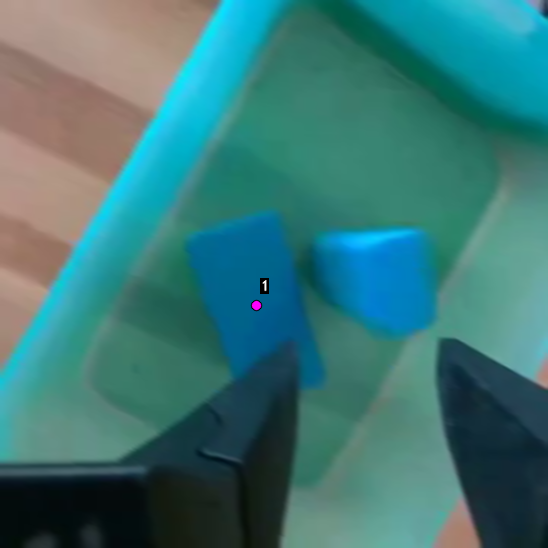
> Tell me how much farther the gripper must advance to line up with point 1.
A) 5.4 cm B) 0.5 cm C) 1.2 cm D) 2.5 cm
A
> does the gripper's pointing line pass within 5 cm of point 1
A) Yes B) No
A
